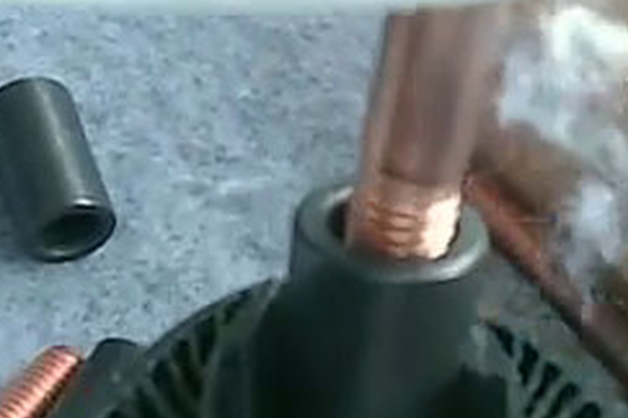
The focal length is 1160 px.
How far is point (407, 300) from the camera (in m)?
0.101
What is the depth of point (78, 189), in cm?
21.8
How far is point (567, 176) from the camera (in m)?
0.244
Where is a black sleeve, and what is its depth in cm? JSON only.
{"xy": [368, 388], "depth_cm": 10.5}
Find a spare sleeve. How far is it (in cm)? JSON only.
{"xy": [50, 166], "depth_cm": 22.1}
